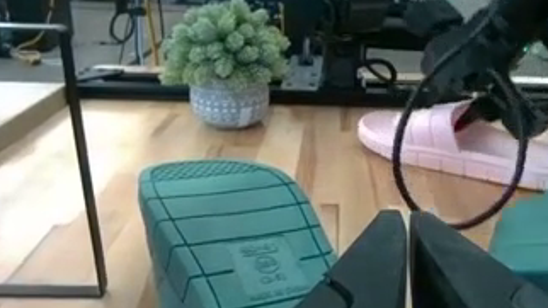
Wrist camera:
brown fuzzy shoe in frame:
False
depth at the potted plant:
61 centimetres
